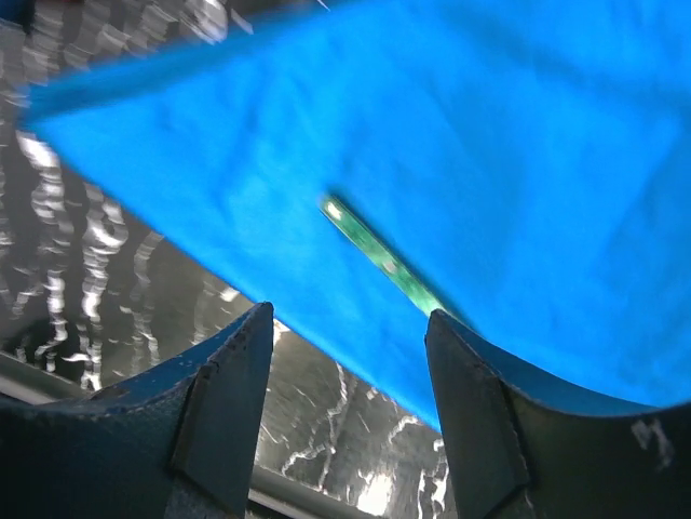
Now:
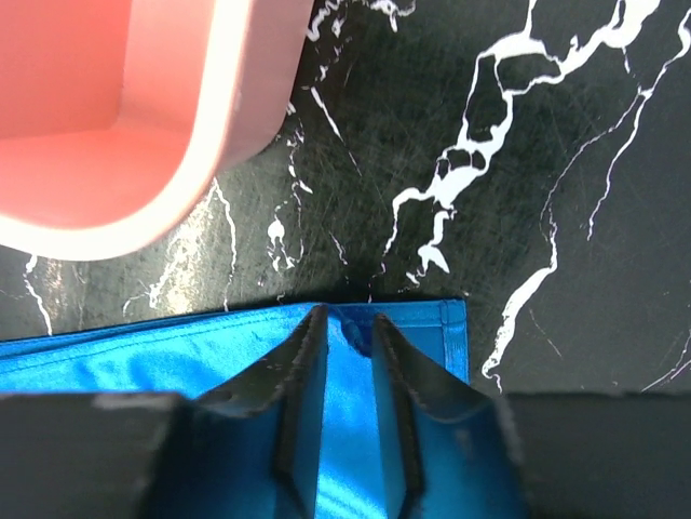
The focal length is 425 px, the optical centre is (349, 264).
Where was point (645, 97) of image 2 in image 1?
out of view
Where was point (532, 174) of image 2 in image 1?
out of view
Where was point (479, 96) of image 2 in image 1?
out of view
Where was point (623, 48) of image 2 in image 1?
out of view
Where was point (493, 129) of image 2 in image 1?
out of view
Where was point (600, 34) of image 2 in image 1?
out of view
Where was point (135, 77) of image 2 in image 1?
out of view
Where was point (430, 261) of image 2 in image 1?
out of view
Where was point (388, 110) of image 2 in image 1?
out of view
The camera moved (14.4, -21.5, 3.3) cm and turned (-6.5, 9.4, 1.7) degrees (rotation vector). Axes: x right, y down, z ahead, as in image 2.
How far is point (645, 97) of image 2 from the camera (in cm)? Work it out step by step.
Same point in image 1: out of view, so can't triangulate
Estimated depth ~ 13.1 cm
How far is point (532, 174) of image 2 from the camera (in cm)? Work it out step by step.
Same point in image 1: out of view, so can't triangulate
Estimated depth ~ 14.1 cm
